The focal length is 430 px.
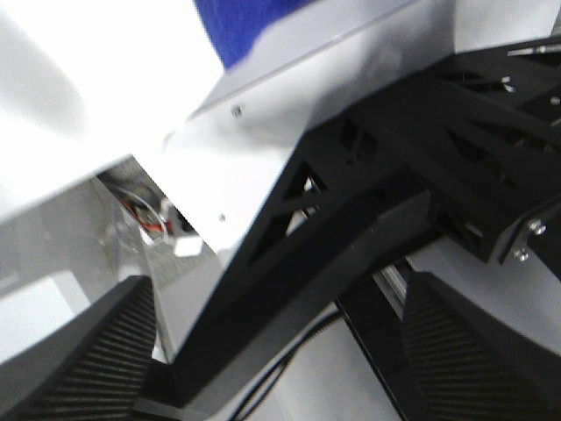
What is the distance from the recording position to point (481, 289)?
354mm

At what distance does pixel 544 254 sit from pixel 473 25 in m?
0.255

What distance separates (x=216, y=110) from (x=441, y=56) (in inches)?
9.20

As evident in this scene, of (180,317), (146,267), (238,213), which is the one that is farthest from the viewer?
(180,317)

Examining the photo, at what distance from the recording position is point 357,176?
0.345 m

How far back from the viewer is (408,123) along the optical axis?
0.361 meters

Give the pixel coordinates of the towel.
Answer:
[255,21]

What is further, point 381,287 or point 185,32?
point 381,287

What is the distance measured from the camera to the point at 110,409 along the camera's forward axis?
9.1 centimetres

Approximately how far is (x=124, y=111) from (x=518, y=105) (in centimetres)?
30.7

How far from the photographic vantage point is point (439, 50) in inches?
16.84

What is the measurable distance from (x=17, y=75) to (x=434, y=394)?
0.127 m

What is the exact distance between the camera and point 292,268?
0.292 m

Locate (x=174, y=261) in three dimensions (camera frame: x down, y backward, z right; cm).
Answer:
(23.1, -142.2, -34.1)

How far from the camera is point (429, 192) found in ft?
1.037

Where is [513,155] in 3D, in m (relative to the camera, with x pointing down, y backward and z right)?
(-0.023, -0.285, 0.153)

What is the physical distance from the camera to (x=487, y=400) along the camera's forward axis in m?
0.080

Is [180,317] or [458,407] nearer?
[458,407]
